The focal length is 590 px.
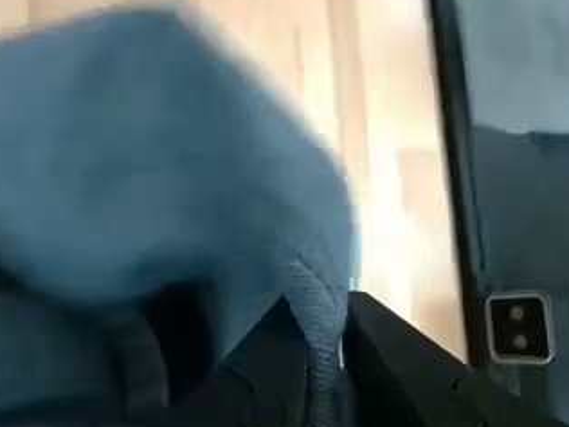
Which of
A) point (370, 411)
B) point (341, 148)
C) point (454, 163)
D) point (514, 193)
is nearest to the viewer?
point (370, 411)

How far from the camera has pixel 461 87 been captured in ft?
1.464

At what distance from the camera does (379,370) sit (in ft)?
0.247

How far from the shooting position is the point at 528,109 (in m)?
1.808

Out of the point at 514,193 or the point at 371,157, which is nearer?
the point at 371,157

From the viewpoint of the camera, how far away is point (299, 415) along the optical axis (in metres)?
0.063

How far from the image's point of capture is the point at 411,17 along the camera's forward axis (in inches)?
17.26

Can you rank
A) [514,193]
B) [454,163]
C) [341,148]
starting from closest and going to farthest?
[341,148] → [454,163] → [514,193]

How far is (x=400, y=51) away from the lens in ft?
1.394

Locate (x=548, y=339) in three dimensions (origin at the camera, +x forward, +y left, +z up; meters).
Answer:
(0.364, -0.161, -0.077)

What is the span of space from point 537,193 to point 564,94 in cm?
134.9

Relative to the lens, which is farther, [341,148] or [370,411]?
[341,148]

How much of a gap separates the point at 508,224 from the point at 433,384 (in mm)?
737

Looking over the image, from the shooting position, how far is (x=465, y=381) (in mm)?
71

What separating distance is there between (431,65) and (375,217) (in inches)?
5.34

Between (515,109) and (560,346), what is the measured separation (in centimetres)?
118.5

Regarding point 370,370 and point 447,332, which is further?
point 447,332

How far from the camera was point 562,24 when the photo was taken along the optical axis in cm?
200.9

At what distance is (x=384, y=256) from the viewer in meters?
0.379

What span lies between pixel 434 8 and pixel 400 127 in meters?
0.112

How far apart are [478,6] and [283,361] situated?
192.5 centimetres

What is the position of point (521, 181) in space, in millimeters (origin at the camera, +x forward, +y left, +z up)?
(761, -301, 41)

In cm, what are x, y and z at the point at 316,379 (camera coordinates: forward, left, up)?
(8.2, -0.4, -2.3)
